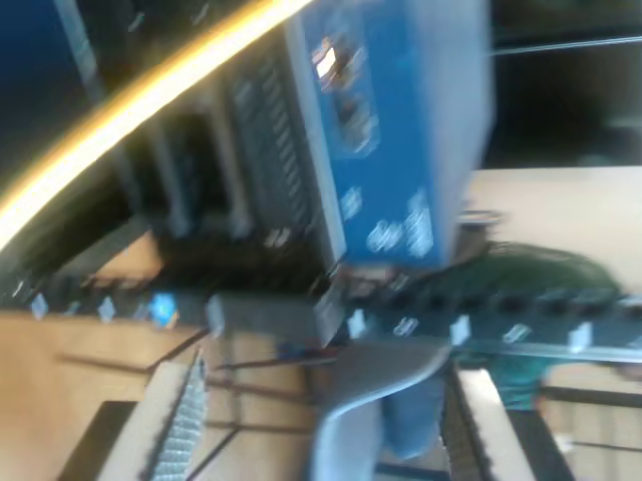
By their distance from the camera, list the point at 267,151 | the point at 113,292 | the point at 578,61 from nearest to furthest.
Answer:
the point at 267,151
the point at 113,292
the point at 578,61

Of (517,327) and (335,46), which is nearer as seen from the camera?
(335,46)

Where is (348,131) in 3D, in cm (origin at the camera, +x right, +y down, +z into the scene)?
(0.8, -4.1, 23.5)

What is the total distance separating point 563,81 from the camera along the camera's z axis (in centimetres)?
94.2

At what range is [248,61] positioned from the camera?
0.227 m

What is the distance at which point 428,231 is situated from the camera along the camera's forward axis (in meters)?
0.249

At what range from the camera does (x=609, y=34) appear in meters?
0.865

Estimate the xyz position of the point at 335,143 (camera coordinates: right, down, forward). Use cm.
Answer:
(0.3, -3.7, 23.9)

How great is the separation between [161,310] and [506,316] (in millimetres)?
162

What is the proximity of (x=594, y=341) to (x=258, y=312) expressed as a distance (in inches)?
5.41

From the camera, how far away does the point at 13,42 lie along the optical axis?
293 mm

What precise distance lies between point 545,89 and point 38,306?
848mm

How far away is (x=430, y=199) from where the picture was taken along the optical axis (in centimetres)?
24.3

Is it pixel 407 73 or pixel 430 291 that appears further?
pixel 430 291

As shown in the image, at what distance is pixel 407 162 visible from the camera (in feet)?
0.781

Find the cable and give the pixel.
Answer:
[121, 104]

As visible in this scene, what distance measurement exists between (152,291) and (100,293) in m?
0.040

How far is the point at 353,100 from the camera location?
23.0 centimetres
